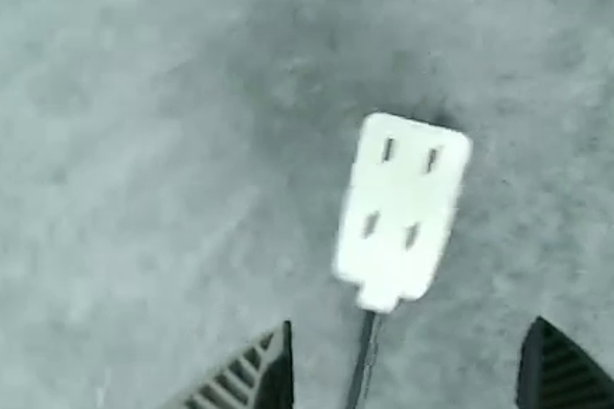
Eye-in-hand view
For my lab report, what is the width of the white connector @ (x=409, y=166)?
3.2cm
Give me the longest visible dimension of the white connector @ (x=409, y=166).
5.9cm
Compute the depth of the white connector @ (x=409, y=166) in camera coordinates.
18.1cm
